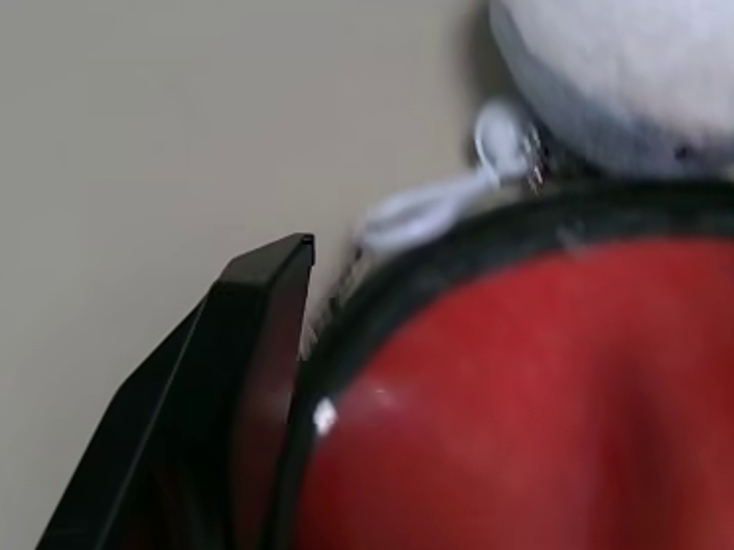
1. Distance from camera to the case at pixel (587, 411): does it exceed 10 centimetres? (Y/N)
Y.
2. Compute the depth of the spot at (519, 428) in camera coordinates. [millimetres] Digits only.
171
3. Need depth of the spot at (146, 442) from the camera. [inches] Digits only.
3.2
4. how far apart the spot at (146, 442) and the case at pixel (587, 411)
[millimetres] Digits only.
115
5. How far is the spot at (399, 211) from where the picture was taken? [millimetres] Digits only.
204
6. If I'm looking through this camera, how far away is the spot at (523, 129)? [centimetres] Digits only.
21.0
